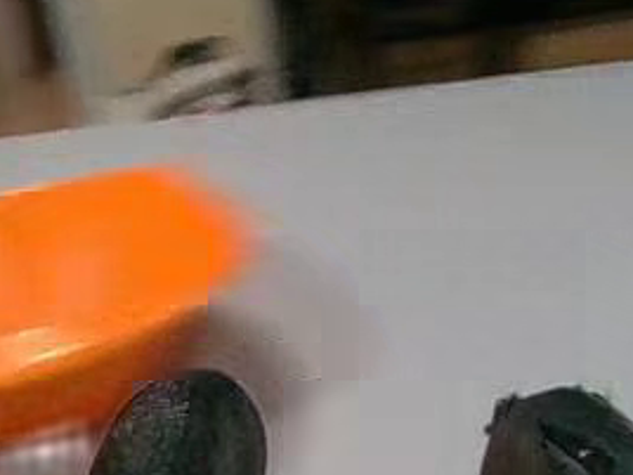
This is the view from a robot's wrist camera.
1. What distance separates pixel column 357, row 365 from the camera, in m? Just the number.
0.378
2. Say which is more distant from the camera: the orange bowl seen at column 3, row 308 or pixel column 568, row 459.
orange bowl seen at column 3, row 308
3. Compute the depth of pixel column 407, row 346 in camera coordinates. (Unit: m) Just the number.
0.388
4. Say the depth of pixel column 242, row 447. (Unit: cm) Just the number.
8.6
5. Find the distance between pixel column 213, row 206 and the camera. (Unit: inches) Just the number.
15.1
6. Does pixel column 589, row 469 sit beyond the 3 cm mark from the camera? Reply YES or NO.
YES
